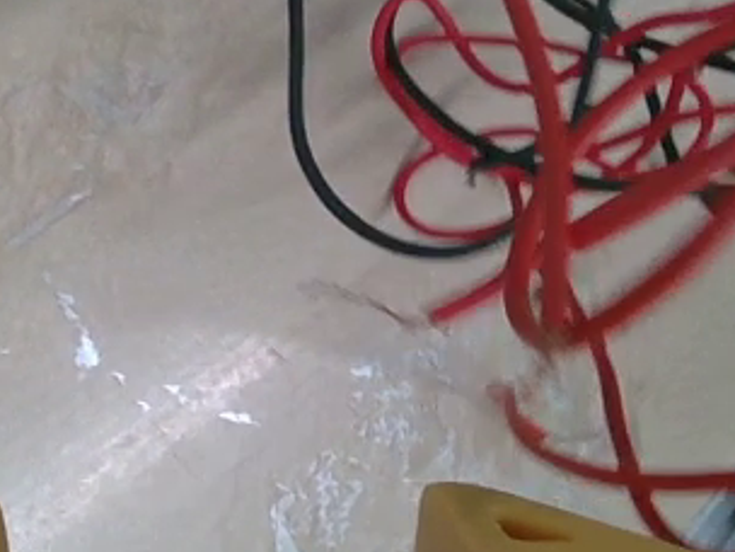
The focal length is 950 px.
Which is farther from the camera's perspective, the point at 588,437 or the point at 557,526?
the point at 588,437

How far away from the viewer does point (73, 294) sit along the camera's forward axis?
8.20 inches

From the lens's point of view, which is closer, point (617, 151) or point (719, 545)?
point (617, 151)

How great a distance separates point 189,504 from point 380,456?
0.059 metres

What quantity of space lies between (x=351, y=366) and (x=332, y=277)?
0.082 ft

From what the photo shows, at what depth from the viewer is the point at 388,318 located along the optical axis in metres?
0.266

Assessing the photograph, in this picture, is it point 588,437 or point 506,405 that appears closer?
point 506,405

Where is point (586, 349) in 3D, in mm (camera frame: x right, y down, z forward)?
(67, 22, 318)

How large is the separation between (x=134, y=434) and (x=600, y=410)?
16.4cm

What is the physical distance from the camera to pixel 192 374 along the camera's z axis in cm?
22.9

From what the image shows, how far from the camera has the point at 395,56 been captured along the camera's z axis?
259 millimetres

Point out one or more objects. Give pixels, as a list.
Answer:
- red cables [569,146]

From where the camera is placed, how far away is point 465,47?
274 mm

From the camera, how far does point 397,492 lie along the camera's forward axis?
273 mm

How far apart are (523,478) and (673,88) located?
0.455 feet

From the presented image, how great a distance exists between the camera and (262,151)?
0.778 ft

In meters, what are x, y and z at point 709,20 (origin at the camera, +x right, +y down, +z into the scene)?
(0.118, -0.090, 0.347)

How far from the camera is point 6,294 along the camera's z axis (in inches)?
7.81
